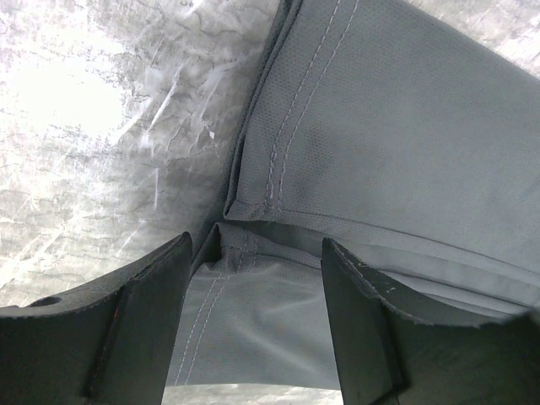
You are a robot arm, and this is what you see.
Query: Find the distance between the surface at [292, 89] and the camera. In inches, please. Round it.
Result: 5 inches
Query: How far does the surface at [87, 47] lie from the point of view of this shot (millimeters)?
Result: 114 millimeters
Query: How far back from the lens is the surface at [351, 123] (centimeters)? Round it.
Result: 15 centimeters
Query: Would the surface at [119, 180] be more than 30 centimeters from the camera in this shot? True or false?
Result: false
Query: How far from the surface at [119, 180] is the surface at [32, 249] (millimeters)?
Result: 54 millimeters
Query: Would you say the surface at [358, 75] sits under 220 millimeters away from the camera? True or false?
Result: true
